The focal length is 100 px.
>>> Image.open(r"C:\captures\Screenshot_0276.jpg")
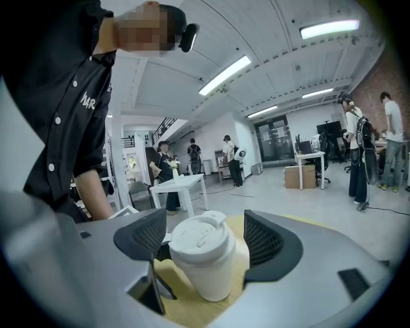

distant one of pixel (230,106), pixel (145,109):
Pixel (230,106)
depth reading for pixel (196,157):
4.2 m
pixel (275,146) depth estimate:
4.6 m
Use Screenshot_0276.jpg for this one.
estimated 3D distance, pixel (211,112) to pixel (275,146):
3.8 m
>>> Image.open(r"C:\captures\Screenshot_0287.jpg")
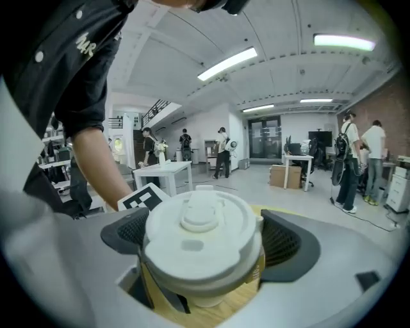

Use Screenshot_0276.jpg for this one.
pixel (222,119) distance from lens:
3.9 m
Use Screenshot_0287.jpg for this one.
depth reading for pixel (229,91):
2.9 m
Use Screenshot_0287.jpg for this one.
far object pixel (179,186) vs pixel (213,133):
Pixel (213,133)
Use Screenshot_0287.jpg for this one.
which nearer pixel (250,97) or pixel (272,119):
Pixel (250,97)
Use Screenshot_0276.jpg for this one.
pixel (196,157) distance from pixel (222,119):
1.9 m
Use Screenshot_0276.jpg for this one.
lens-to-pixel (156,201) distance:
1.3 m
